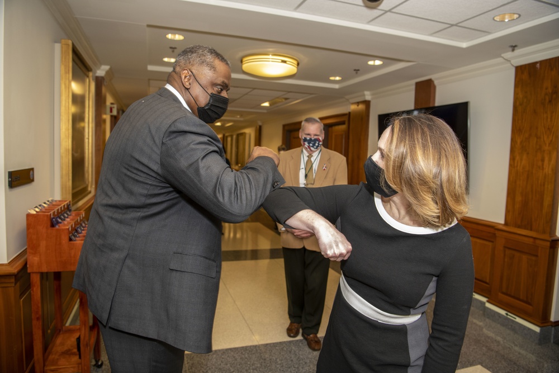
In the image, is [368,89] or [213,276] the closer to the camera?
[213,276]

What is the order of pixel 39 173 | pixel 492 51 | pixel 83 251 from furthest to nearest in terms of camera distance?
pixel 492 51 → pixel 39 173 → pixel 83 251

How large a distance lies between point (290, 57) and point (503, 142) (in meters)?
2.62

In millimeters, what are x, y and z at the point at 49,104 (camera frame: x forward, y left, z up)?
(2807, 1772, 633)

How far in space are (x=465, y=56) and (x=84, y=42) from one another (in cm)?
406

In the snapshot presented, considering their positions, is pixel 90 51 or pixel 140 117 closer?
pixel 140 117

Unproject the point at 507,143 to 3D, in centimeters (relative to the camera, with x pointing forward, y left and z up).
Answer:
(392, -246, 46)

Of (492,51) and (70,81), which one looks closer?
(70,81)

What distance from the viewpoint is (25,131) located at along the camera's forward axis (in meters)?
2.26

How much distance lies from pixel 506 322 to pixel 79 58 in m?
4.95

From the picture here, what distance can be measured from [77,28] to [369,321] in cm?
360

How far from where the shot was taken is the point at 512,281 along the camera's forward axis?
368 cm

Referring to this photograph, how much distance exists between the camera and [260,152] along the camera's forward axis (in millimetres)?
1274

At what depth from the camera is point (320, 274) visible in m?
2.99

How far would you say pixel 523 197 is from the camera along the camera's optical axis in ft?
11.8

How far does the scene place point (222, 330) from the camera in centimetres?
316

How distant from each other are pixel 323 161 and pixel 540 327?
2569 mm

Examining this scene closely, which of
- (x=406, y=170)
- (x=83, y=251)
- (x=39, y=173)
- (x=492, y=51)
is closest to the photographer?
(x=406, y=170)

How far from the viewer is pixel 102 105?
5.20m

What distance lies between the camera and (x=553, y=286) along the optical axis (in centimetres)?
345

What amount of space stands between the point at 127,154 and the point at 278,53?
3630 mm

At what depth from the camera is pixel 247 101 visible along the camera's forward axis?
27.3ft

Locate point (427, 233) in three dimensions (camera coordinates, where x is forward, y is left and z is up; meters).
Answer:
(1.16, -0.47, -0.15)
